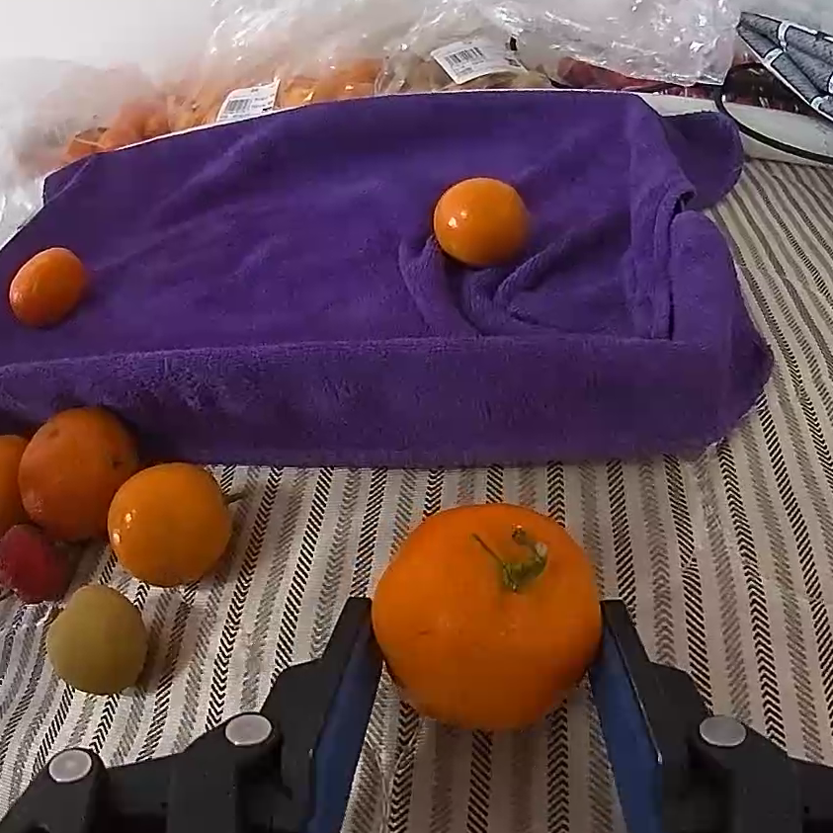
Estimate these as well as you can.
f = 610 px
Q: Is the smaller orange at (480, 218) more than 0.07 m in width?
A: No.
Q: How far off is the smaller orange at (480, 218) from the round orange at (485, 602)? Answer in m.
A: 0.147 m.
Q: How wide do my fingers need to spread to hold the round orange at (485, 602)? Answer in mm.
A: 39 mm.
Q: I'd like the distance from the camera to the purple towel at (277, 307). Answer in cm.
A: 21.5 cm.
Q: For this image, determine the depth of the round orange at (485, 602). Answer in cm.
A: 9.8 cm.
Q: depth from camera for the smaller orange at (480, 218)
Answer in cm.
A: 20.0 cm.
